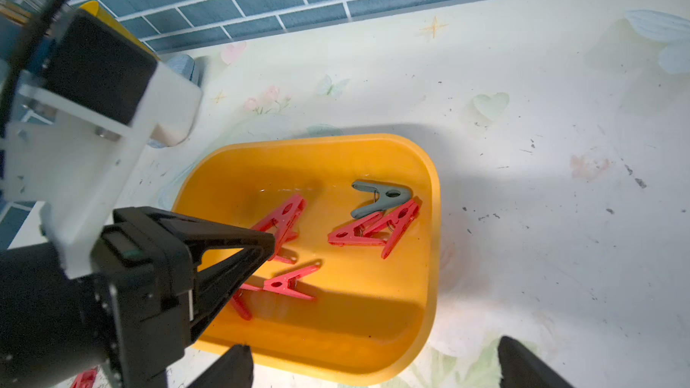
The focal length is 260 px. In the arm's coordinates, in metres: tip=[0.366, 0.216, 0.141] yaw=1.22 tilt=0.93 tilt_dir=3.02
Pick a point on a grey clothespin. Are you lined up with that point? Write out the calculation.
Grey clothespin: at (395, 195)
Going straight down, the gripper lands at: (400, 345)
Error right in the image ≈ -0.009 m
Error up in the image ≈ 0.119 m
Image right, in the arm's axes = (cos(yaw), sin(yaw)) = (cos(1.22), sin(1.22)) = (0.344, 0.939)
Image up, in the arm's axes = (-sin(yaw), cos(yaw)) = (-0.939, 0.344)
Move = error right * image right + error up * image up = -0.009 * (0.344, 0.939) + 0.119 * (-0.939, 0.344) = (-0.115, 0.032) m
Goal = tip + move = (0.366, 0.216) + (-0.115, 0.032) = (0.251, 0.248) m
Length of the move = sqrt((-0.115)^2 + 0.032^2) = 0.119 m
Lined up (within 0.02 m)? 0.119 >= 0.02, so no
